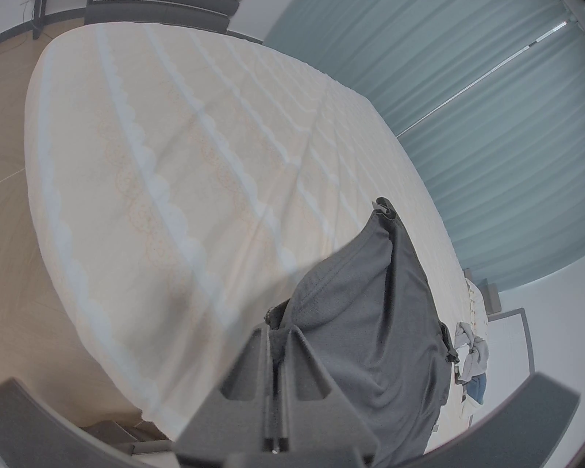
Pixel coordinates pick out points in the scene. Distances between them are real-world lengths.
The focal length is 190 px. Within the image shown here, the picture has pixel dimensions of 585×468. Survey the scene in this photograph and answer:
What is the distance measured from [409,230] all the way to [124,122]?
1.793ft

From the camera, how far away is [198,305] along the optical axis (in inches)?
4.34

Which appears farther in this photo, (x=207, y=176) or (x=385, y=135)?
(x=385, y=135)

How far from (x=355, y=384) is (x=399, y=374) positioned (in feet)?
0.403

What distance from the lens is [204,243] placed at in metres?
0.126

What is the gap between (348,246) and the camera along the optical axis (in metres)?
0.230

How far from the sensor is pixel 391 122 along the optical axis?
4.126 ft

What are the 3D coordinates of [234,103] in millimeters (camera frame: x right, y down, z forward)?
(-70, -165, 201)

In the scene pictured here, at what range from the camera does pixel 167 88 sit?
0.144 metres

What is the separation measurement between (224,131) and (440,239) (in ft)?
3.144

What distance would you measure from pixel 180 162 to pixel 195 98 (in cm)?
9.9

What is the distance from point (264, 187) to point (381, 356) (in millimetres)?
239

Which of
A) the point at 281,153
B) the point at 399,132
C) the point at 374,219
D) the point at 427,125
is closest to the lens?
the point at 281,153

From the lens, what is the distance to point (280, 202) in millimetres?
186

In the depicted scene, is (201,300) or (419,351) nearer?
(201,300)

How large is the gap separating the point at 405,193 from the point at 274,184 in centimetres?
52.2

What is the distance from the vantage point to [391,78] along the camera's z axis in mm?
1084

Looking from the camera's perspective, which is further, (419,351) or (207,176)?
(419,351)

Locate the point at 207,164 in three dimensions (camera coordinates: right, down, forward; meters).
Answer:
(-0.073, -0.061, 0.149)

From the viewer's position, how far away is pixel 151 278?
9.7 cm

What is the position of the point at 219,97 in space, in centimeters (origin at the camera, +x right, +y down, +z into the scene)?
(-8.6, -16.8, 18.8)

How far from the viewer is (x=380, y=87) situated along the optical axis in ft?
3.829

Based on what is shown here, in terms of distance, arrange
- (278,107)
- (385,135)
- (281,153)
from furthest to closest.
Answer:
(385,135), (278,107), (281,153)
